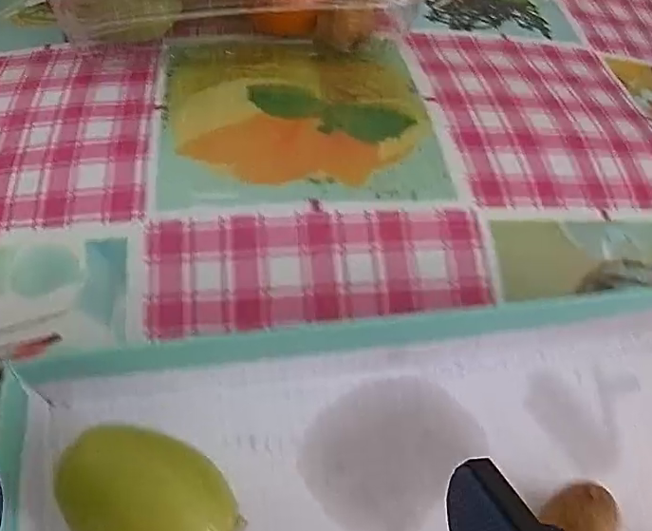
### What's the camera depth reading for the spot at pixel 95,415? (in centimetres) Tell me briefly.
The camera is 16.7 cm from the spot at pixel 95,415.

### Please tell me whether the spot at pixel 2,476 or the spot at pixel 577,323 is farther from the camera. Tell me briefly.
The farther one is the spot at pixel 577,323.

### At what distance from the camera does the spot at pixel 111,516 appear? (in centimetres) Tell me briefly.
Looks like 12.4 cm.

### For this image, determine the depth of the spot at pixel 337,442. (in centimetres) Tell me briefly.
That's 17.3 cm.

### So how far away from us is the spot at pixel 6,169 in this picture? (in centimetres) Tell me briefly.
About 21.1 cm.

